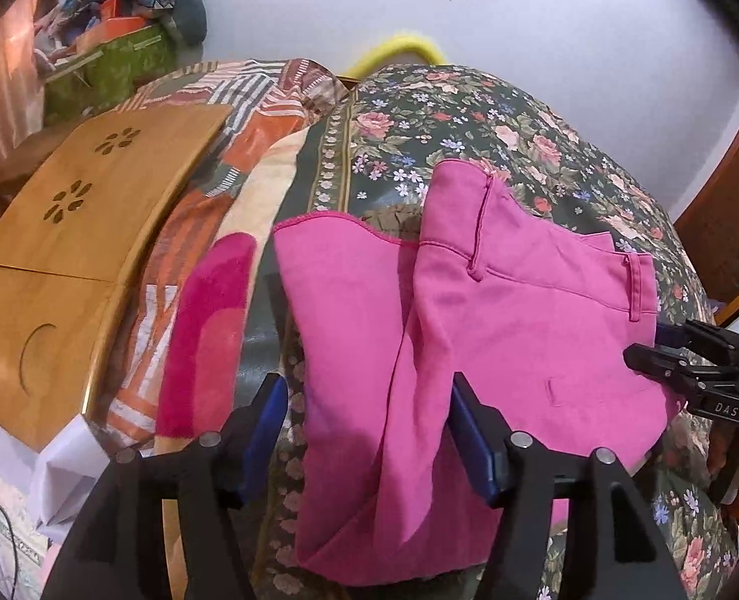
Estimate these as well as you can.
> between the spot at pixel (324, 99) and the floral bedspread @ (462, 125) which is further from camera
spot at pixel (324, 99)
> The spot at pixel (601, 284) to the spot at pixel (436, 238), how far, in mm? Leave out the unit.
118
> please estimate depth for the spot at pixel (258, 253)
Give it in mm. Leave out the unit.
202
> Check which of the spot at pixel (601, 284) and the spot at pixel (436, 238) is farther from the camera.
spot at pixel (601, 284)
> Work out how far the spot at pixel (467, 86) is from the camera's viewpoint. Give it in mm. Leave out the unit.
388
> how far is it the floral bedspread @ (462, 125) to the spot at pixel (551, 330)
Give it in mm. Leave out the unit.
330
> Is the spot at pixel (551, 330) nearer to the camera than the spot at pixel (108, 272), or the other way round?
spot at pixel (551, 330)
